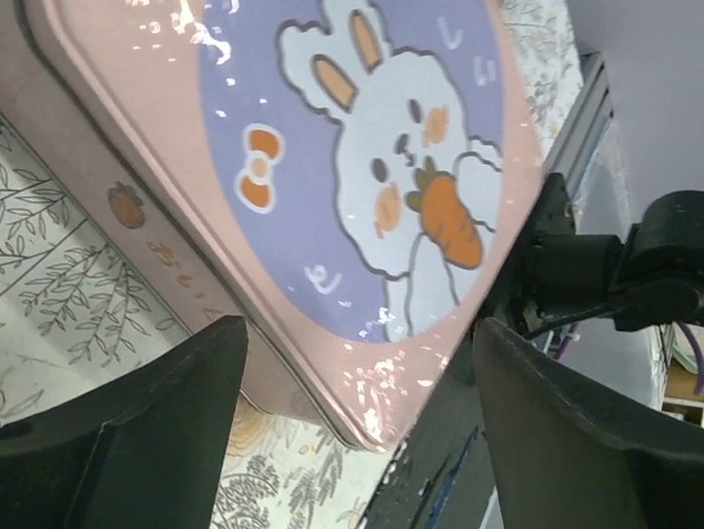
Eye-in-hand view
Is the surface at (157,126) less than 20 cm from the camera?

yep

Is the surface at (428,107) less than 40 cm from the camera?

yep

Is the surface at (480,428) less than 73 cm from the camera?

yep

